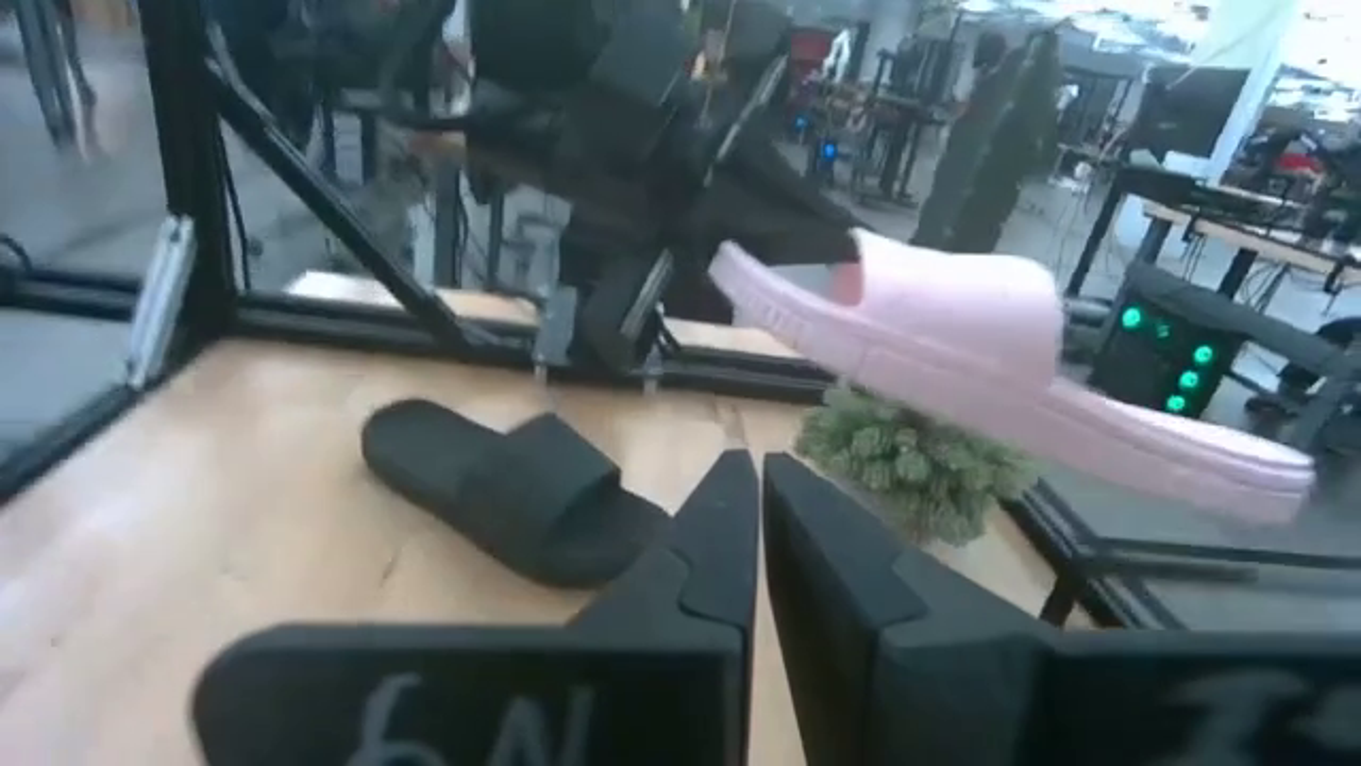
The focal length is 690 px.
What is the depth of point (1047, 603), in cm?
49.7
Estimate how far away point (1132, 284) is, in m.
3.149
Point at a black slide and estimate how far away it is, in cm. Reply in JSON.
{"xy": [522, 488], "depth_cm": 43.2}
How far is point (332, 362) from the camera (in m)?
0.636
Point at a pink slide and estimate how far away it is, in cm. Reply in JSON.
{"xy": [932, 328], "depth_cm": 25.6}
